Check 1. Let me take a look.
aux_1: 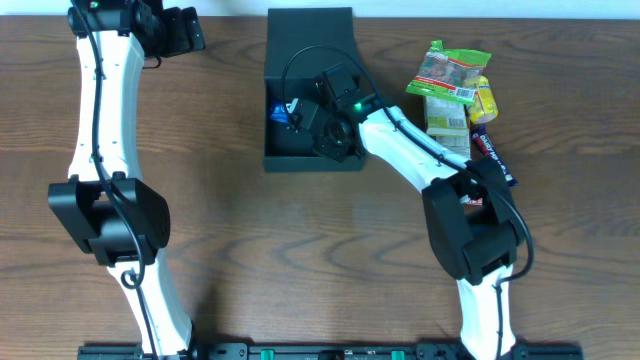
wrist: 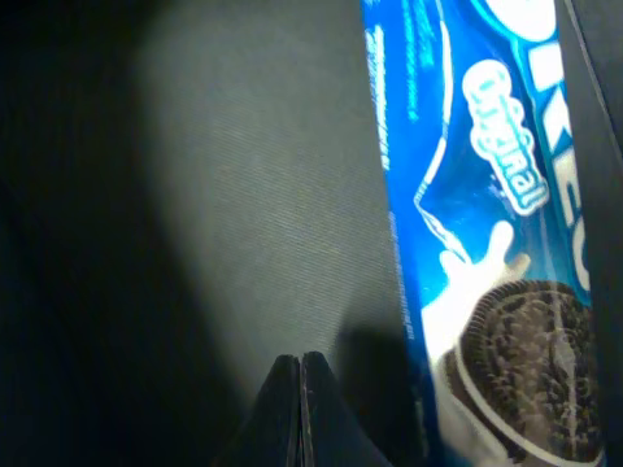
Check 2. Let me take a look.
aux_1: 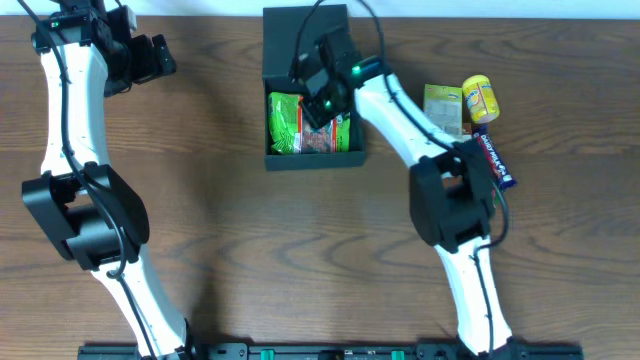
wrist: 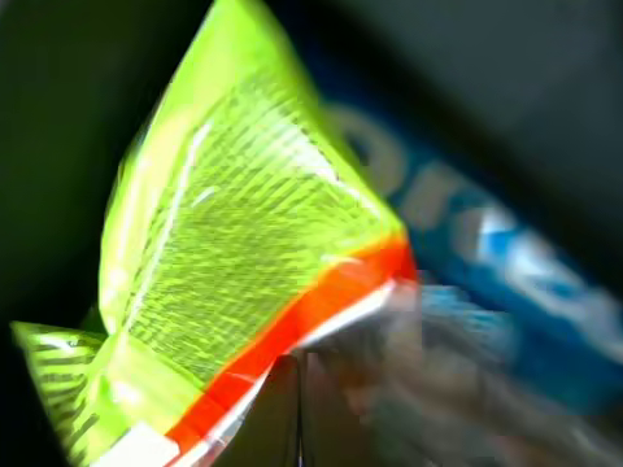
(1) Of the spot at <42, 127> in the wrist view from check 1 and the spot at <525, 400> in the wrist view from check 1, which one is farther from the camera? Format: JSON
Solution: {"answer": "spot at <42, 127> in the wrist view from check 1"}
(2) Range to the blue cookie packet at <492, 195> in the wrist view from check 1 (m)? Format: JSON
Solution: {"answer_m": 0.089}
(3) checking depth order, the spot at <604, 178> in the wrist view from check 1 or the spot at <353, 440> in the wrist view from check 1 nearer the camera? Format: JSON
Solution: {"answer": "spot at <353, 440> in the wrist view from check 1"}
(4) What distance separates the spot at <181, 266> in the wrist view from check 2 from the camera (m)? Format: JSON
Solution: {"answer_m": 0.105}
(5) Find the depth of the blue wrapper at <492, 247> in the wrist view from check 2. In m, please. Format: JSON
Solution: {"answer_m": 0.123}
